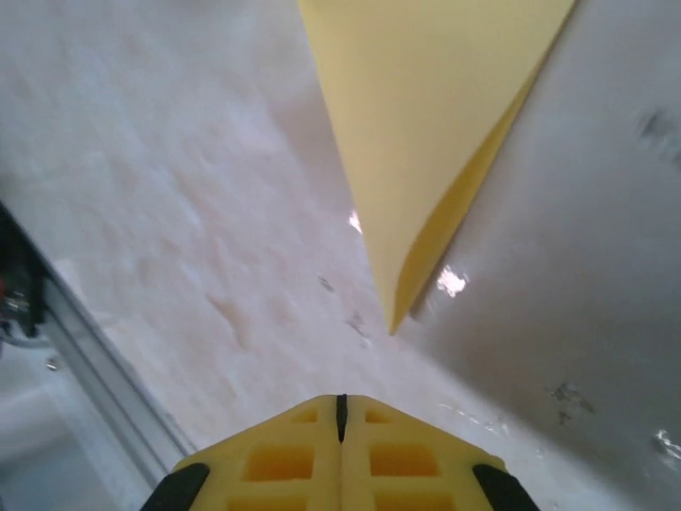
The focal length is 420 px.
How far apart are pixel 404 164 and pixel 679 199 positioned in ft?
0.176

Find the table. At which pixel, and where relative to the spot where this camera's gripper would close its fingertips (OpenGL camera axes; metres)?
(160, 160), offset (-0.072, 0.075, -0.072)

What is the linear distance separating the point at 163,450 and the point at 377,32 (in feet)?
0.740

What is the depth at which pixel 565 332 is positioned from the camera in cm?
8.7

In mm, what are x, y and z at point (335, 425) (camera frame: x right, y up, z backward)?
(-1, -30, -76)

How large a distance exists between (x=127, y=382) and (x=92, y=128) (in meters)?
0.137

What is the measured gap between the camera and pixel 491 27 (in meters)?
0.083

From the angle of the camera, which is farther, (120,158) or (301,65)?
(120,158)

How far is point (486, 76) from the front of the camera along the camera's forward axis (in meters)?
0.086

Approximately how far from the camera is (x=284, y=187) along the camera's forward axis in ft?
0.419

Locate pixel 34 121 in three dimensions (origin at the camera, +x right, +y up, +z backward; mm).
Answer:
(-173, 78, -234)

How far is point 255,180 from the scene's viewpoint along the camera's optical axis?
0.134m

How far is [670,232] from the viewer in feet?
0.240

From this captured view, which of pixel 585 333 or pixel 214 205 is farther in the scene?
pixel 214 205

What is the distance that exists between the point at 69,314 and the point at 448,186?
0.881 ft

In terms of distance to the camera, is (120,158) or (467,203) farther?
(120,158)

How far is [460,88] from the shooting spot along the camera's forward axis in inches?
3.52

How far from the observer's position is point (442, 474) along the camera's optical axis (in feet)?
0.203
